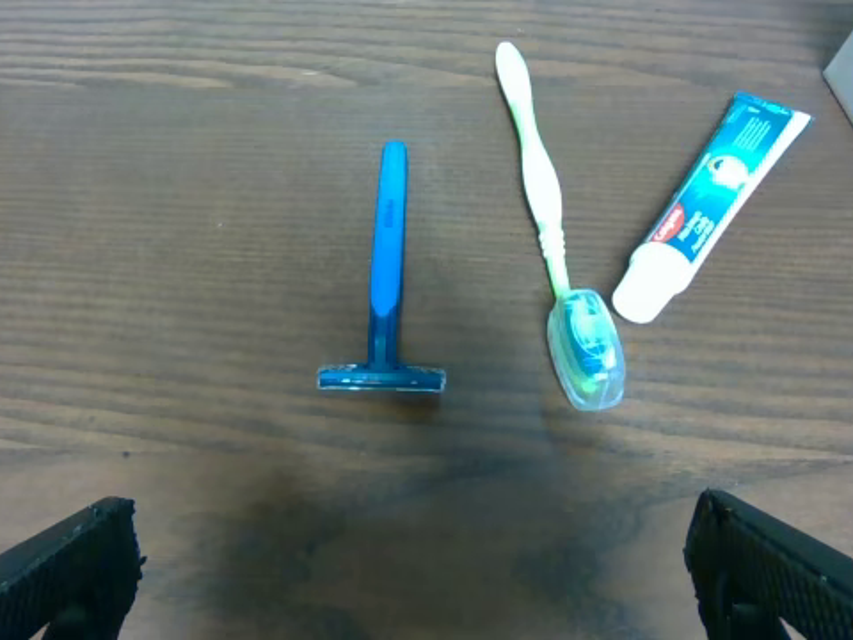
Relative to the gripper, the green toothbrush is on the right.
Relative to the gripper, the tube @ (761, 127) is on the right.
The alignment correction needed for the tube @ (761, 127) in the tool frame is 15 cm to the right and 4 cm up.
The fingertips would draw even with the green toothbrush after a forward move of 9 cm.
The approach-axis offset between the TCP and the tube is 18 cm.
